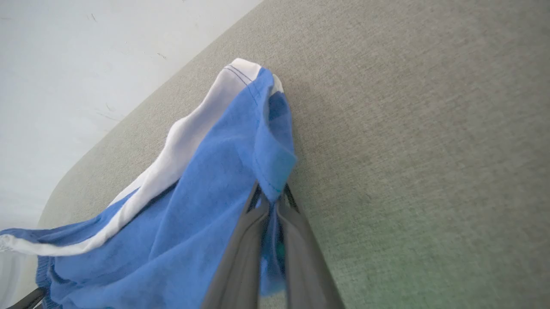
Input: Figure out whether point (282, 12) or point (491, 171) is nearer the camera.
Output: point (491, 171)
Input: Distance from point (491, 171) to point (444, 77) in metres?
Output: 0.056
Input: At what distance from the camera does point (316, 210) appear in metres?
Output: 0.122
Input: what depth is point (241, 68) at
(in metres)
Output: 0.162
